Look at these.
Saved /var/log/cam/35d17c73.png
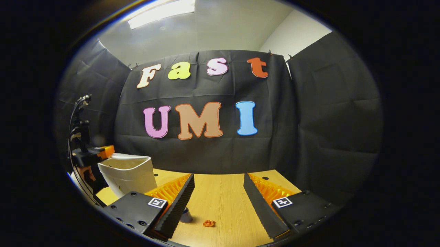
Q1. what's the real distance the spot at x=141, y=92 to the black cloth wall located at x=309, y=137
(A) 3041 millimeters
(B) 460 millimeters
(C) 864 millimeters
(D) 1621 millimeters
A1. (D) 1621 millimeters

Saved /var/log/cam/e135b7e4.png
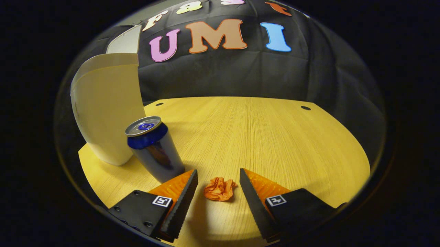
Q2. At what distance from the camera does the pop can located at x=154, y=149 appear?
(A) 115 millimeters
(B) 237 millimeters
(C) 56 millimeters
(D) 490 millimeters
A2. (A) 115 millimeters

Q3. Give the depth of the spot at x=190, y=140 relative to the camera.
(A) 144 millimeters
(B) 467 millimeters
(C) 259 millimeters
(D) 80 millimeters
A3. (C) 259 millimeters

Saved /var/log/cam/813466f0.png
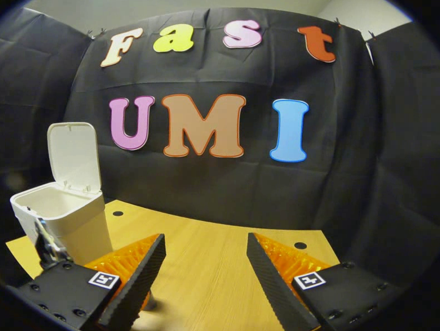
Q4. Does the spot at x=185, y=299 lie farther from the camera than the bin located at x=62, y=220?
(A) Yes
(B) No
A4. (A) Yes

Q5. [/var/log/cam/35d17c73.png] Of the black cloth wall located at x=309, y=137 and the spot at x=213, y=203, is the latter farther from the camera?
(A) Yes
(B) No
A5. (B) No

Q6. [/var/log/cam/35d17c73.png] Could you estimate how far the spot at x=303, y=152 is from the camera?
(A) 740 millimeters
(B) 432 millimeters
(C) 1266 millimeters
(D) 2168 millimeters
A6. (A) 740 millimeters

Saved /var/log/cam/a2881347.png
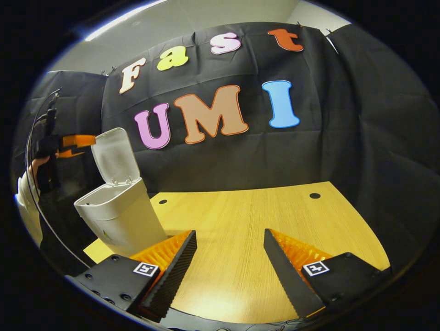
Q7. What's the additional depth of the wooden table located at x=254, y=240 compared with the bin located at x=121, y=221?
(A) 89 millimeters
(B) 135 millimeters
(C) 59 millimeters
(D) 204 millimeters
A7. (B) 135 millimeters

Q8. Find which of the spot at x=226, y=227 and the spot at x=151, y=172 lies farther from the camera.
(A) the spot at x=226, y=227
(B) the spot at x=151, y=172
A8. (B) the spot at x=151, y=172

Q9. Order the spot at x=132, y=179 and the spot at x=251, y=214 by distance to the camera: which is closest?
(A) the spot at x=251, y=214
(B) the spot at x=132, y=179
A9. (B) the spot at x=132, y=179

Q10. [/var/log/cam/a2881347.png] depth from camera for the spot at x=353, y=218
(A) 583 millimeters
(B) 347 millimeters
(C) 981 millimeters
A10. (B) 347 millimeters

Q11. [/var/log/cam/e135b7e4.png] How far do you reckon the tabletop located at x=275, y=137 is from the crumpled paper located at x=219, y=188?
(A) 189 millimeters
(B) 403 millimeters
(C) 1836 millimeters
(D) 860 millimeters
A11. (A) 189 millimeters

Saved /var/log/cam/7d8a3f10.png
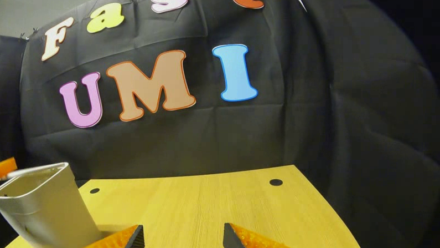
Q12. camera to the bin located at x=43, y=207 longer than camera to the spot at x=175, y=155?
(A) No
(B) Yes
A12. (A) No

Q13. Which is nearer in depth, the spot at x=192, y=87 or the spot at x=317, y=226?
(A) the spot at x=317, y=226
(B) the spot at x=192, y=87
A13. (A) the spot at x=317, y=226

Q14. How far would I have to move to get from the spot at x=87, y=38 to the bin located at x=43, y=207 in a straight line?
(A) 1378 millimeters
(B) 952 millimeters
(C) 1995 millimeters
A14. (B) 952 millimeters

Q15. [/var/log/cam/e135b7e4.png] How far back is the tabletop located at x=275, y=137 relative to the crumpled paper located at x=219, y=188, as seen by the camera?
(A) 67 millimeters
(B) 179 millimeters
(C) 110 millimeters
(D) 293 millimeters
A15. (C) 110 millimeters

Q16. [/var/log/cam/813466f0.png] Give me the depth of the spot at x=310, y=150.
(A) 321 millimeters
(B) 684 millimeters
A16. (B) 684 millimeters

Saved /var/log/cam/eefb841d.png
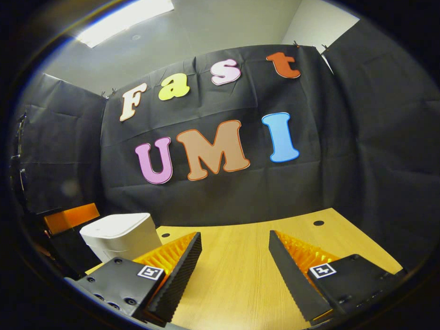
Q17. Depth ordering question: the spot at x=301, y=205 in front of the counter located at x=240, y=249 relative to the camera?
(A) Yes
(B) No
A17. (B) No

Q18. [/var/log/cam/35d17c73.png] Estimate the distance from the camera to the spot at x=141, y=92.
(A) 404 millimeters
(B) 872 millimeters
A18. (B) 872 millimeters

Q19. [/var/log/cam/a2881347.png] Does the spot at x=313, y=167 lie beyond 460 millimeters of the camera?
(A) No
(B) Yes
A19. (B) Yes

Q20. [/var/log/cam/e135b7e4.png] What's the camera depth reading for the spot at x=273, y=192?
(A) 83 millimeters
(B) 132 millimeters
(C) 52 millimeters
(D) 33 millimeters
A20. (A) 83 millimeters

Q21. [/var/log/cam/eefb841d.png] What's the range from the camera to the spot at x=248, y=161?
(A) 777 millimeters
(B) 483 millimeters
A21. (A) 777 millimeters

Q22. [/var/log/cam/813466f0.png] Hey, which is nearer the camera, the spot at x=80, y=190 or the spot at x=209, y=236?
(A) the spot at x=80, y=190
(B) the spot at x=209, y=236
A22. (A) the spot at x=80, y=190

